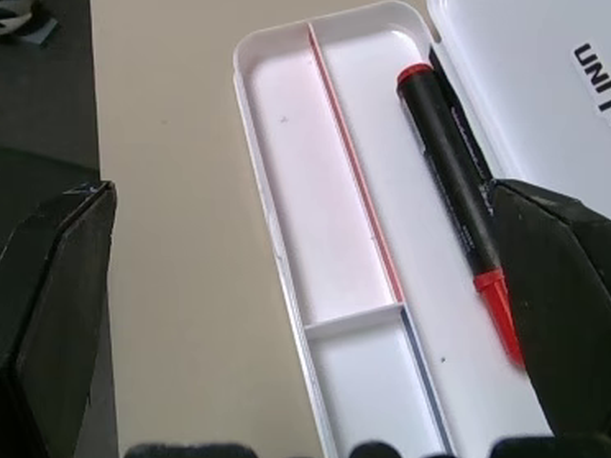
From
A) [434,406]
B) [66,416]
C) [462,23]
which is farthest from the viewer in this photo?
[462,23]

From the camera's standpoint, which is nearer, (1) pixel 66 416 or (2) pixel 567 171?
(1) pixel 66 416

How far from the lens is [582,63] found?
0.22 m

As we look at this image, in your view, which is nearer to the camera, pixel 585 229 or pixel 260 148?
pixel 585 229

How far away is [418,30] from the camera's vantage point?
28.4 centimetres

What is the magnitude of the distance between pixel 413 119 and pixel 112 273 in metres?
0.14

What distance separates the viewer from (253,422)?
0.23m

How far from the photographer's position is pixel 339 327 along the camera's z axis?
0.24 meters

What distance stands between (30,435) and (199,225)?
0.594 feet

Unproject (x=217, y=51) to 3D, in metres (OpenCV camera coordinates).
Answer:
(-0.041, -0.083, 0.293)

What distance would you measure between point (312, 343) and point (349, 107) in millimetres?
102

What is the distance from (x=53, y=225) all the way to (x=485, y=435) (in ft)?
0.56

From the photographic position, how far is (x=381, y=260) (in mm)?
248

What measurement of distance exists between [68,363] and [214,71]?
21.6 cm

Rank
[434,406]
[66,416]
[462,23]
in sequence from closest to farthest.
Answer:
[66,416]
[434,406]
[462,23]

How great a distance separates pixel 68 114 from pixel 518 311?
3.773 ft

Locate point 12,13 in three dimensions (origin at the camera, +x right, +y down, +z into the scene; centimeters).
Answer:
(-56.5, -41.3, 116.9)

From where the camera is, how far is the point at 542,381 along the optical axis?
10.5cm

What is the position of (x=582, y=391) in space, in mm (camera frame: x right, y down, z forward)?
(37, 22, 93)

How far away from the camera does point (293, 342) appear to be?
0.24 meters

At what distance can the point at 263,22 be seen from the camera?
29.8 cm

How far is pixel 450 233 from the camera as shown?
0.813 feet

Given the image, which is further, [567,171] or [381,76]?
[381,76]
